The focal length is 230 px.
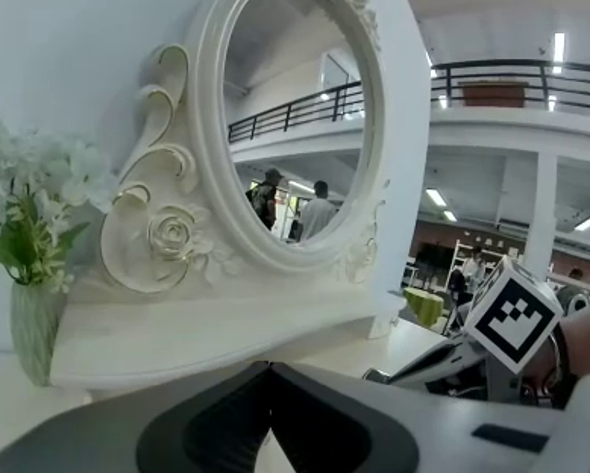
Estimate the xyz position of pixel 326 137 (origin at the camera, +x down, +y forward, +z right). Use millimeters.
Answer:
(-1648, 3692, 544)

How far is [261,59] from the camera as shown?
4.120 metres

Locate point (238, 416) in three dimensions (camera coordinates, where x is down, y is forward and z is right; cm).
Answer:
(7.1, 7.3, -2.1)

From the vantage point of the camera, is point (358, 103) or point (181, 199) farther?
point (358, 103)

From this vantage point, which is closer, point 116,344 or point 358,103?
point 116,344

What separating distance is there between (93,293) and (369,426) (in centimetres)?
29.6

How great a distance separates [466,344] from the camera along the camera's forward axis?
199 mm

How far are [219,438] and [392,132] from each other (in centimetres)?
74.8

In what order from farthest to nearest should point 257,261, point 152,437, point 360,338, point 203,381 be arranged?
point 360,338 > point 257,261 > point 203,381 > point 152,437

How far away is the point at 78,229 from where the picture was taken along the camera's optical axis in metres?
0.180

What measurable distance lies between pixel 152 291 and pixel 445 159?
4020 mm

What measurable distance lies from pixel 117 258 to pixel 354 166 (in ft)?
13.078

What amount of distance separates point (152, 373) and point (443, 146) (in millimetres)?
3503

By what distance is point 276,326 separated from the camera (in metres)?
0.292

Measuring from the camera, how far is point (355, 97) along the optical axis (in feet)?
12.090

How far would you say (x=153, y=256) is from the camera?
0.246 m

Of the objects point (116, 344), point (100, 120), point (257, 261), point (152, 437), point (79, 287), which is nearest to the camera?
point (152, 437)

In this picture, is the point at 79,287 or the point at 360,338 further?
the point at 360,338

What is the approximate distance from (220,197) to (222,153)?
58mm

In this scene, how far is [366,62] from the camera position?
0.538 metres

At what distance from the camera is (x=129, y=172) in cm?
21.7

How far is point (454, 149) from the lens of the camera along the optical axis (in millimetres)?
2662

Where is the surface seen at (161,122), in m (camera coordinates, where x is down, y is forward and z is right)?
(-0.139, 0.232, -0.154)
